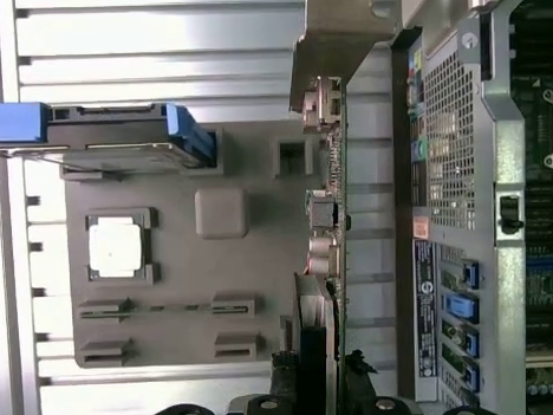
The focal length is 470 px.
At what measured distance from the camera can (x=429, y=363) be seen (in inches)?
15.28

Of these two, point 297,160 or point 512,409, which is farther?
point 297,160

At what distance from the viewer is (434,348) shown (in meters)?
0.390

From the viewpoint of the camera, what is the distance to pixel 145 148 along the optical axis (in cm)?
26.1

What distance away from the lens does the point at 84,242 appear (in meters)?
0.401

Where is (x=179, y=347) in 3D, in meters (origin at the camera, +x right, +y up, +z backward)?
(-0.085, -0.122, -0.404)

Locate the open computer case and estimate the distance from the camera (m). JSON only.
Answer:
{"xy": [453, 114], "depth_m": 0.298}

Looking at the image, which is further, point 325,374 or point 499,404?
point 499,404

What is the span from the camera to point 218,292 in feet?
1.330

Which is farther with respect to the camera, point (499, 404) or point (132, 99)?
point (132, 99)

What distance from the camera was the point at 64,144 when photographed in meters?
0.254

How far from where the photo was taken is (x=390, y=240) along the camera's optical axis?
0.409 meters

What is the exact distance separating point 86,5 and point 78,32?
0.024 meters

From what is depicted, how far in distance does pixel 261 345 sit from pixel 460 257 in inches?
7.50

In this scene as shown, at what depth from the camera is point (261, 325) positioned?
0.405 meters

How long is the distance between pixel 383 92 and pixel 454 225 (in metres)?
0.158

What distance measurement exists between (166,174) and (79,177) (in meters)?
0.068

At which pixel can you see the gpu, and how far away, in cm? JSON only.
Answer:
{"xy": [318, 279], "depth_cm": 15.0}

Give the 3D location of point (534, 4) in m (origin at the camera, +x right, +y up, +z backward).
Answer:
(0.203, 0.160, -0.360)
